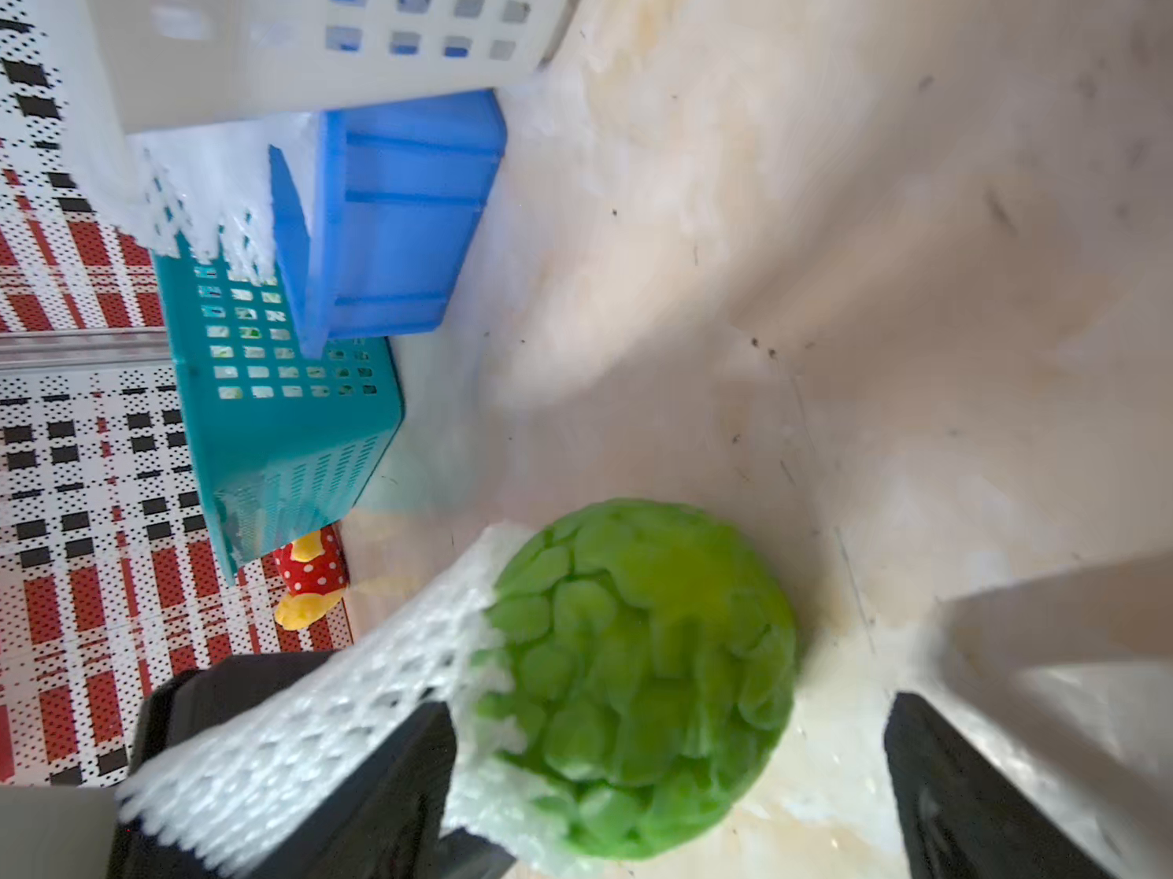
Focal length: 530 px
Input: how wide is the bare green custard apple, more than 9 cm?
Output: no
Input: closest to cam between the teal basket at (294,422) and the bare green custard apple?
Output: the bare green custard apple
